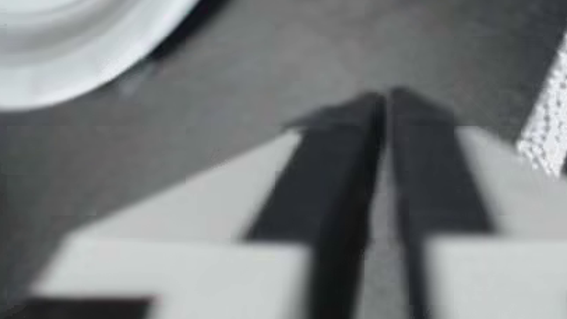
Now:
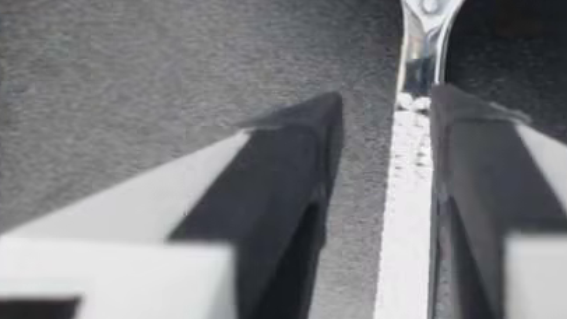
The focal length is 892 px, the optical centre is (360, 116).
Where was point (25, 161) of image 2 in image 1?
out of view
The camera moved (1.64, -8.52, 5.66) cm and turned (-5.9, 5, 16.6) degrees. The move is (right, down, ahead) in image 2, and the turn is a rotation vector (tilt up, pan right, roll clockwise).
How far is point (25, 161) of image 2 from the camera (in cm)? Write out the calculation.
Match in image 1: out of view, so can't triangulate
Depth by eye ≈ 18.7 cm
